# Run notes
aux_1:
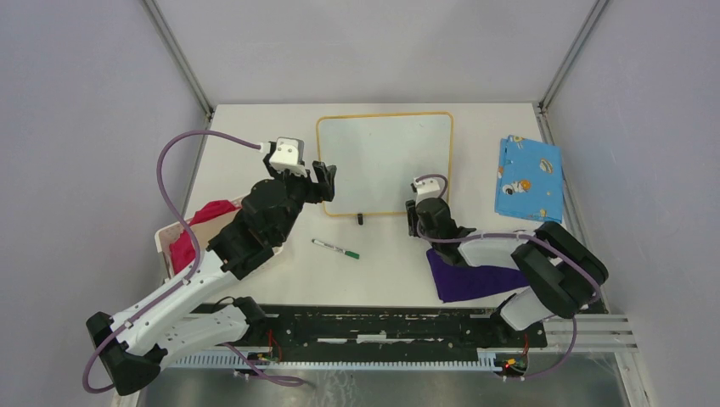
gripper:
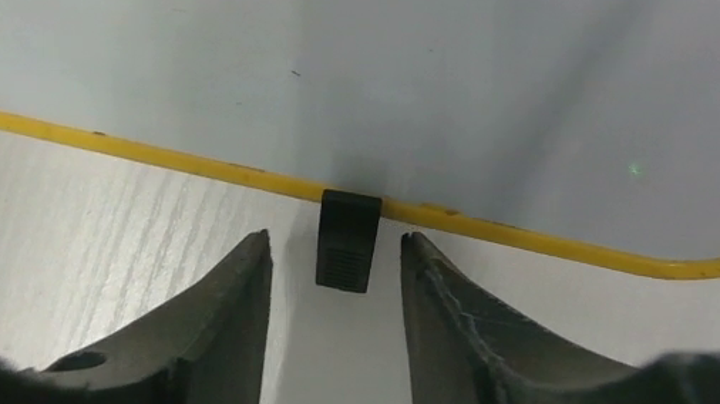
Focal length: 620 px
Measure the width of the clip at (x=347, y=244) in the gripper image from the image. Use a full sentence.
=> The width of the clip at (x=347, y=244) in the gripper image is 1.4 centimetres.
